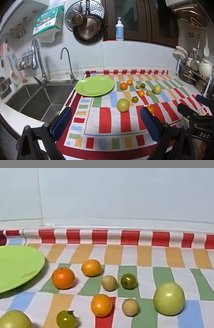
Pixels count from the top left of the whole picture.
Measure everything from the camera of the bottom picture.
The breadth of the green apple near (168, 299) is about 4.9 cm.
